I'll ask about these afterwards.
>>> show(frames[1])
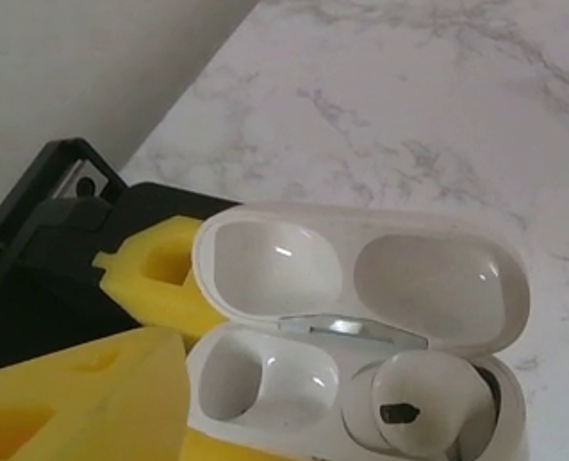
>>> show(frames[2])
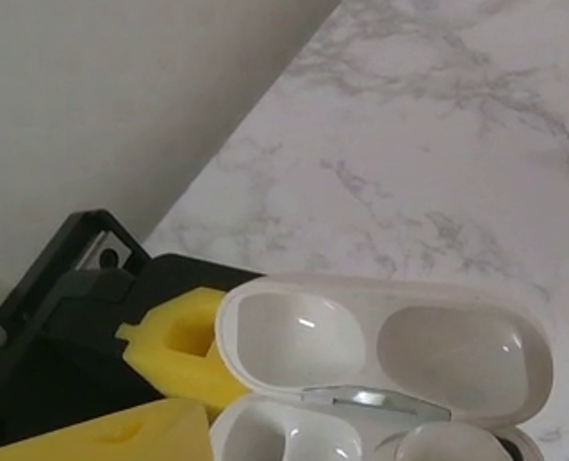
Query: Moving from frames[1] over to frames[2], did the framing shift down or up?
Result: up
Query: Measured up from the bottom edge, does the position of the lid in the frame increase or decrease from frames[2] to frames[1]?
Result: increase
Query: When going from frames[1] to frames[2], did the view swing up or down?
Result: up
